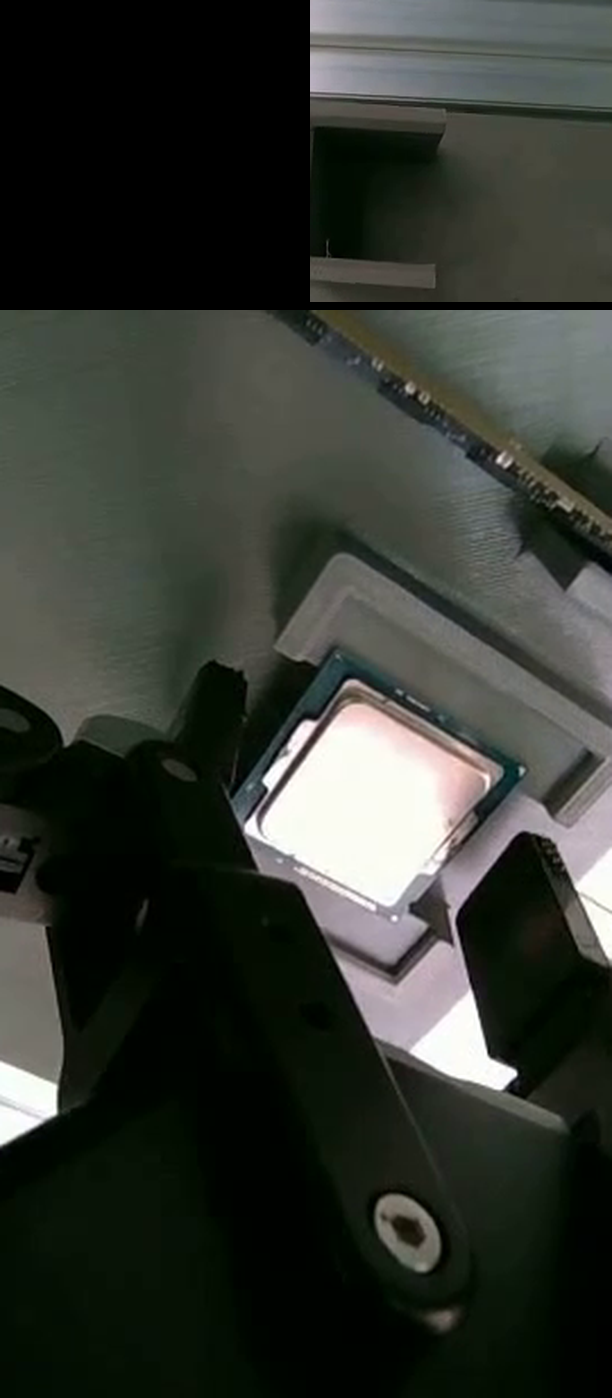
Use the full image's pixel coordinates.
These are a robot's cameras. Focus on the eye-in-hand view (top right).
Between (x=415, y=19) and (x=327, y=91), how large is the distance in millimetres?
34

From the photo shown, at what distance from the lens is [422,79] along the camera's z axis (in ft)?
0.589

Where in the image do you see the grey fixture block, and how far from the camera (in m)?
(578, 245), 0.169 m

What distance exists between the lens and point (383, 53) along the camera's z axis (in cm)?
18.0

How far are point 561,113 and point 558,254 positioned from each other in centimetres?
4.3

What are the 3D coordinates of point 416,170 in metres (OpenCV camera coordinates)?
(-0.013, 0.005, 0.167)

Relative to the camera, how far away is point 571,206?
171 mm

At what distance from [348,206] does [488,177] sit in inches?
1.57

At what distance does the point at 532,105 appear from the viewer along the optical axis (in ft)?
0.598

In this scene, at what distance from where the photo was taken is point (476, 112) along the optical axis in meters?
0.183

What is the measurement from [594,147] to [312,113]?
83 mm

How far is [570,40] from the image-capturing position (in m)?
0.188

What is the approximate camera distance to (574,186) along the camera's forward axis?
0.172 m

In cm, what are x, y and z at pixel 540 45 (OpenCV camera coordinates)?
(2.3, -3.0, 18.6)

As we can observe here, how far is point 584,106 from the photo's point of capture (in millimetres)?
184
